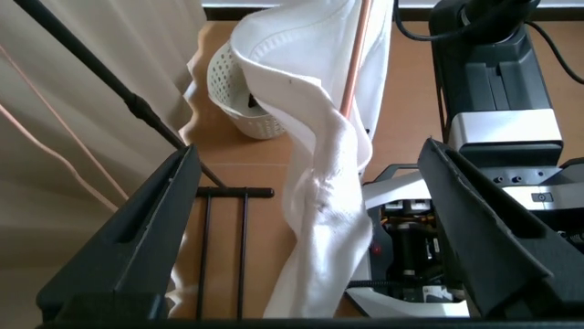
**I want to know how far the spot at pixel (422, 106) is from the camera.**
1.38 m from the camera.

**Is it the case that the spot at pixel (234, 142) is closer to the camera than the spot at pixel (474, 76)? (yes/no)**
no

**The spot at pixel (492, 137) closer than the spot at pixel (270, 274)? (yes/no)**
yes

**Estimate depth: the spot at pixel (419, 118).**
1.37 m, roughly.

**What's the depth to the spot at pixel (417, 15)?**
It's roughly 1.50 m from the lens.

**what's the real distance the spot at pixel (492, 137) to the spot at pixel (417, 15)**
They're about 1.34 m apart.

